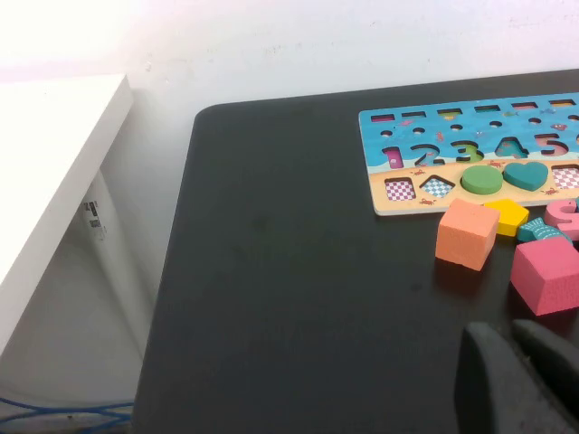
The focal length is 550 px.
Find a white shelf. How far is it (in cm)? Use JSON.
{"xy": [54, 173], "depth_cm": 49.7}
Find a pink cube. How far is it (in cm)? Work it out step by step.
Pixel: (546, 274)
Edges: (544, 239), (544, 315)
Apparent size = 315 − 239 = 76 px
True size ≈ 5.4 cm
Distance = focal length × true size ÷ apparent size = 550 × 5.4 ÷ 76 = 39.1 cm
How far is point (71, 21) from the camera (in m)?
0.62
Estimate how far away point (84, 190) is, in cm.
52.0
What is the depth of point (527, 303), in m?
0.38
